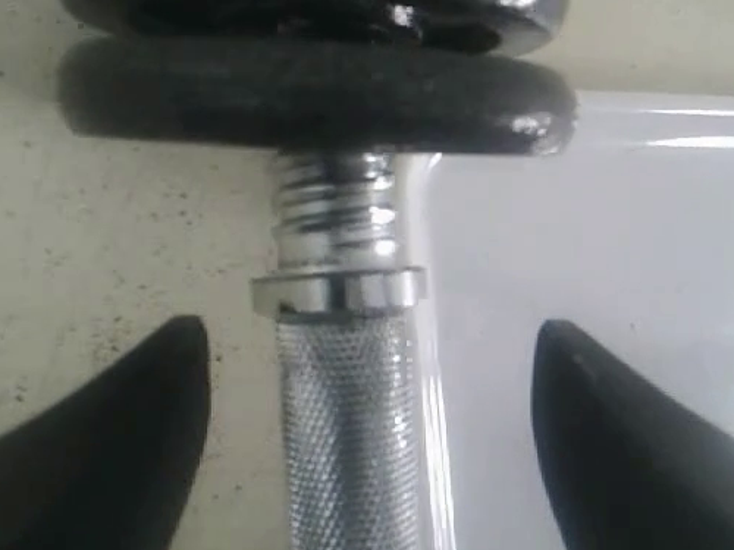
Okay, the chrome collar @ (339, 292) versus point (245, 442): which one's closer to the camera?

the chrome collar @ (339, 292)

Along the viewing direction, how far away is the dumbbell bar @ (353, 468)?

about 11.4 centimetres

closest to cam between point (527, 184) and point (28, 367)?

point (28, 367)

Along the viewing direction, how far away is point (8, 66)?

about 15.5 centimetres

